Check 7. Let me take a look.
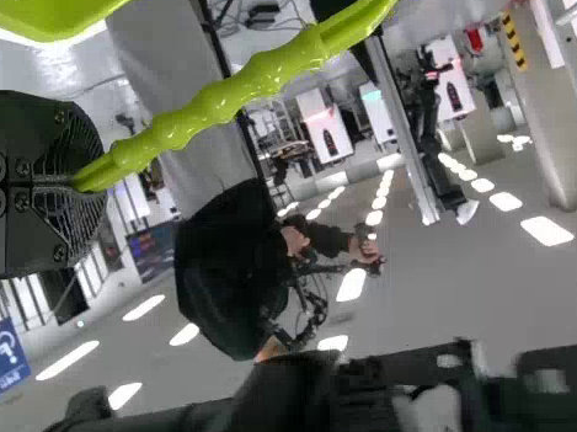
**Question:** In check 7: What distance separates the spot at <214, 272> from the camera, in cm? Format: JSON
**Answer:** {"value_cm": 154}

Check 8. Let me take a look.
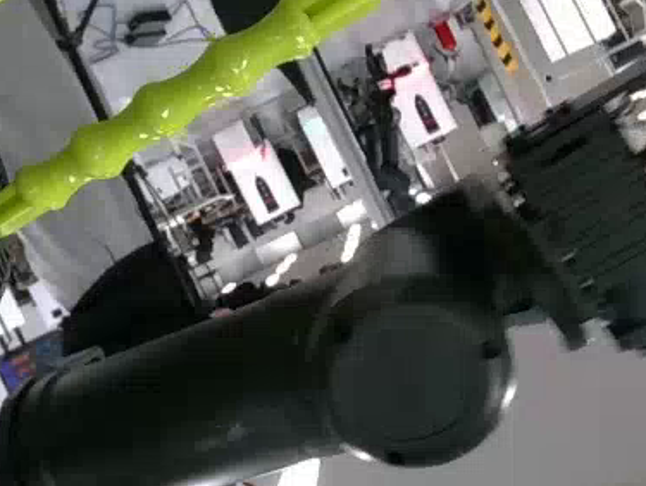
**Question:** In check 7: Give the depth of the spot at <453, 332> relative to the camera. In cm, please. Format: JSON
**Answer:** {"value_cm": 391}

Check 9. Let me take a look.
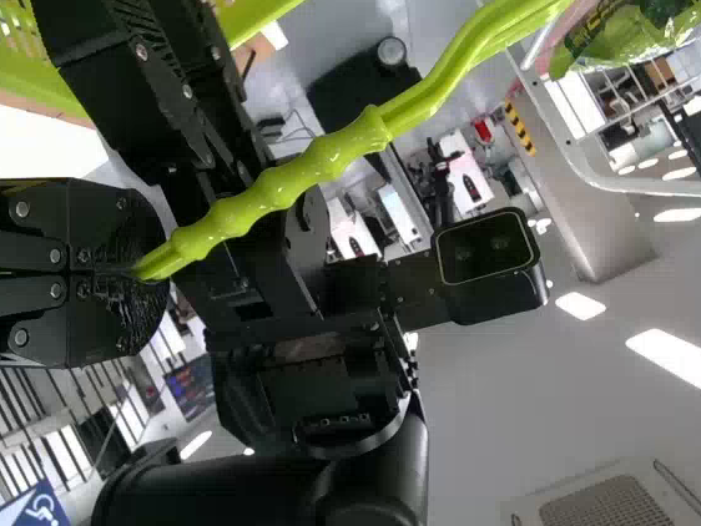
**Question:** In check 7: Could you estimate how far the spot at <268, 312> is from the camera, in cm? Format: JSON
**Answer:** {"value_cm": 156}

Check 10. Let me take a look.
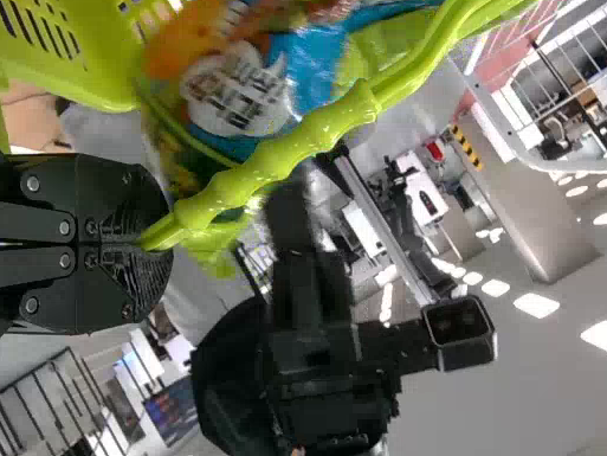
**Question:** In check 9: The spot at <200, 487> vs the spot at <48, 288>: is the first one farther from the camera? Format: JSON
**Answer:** {"value": true}

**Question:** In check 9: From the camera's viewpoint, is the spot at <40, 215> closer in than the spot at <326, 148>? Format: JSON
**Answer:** {"value": false}

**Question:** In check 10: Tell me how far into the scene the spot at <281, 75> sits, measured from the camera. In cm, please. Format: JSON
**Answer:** {"value_cm": 22}

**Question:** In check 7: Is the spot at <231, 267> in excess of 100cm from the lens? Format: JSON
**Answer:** {"value": true}

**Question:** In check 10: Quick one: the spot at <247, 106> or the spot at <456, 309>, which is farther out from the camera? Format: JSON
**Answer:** {"value": "spot at <456, 309>"}

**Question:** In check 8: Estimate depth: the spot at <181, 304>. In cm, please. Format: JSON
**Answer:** {"value_cm": 154}

